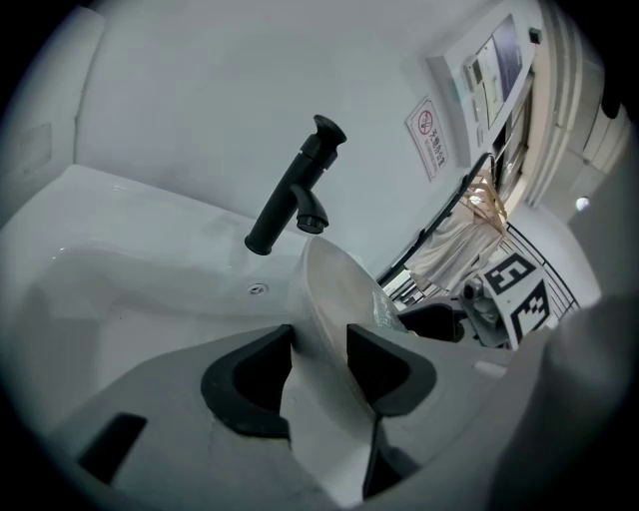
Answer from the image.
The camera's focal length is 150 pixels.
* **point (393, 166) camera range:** 33.2 centimeters
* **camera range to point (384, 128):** 25.8 centimeters
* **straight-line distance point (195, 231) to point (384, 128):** 40.2 centimeters
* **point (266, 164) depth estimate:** 22.8 centimeters
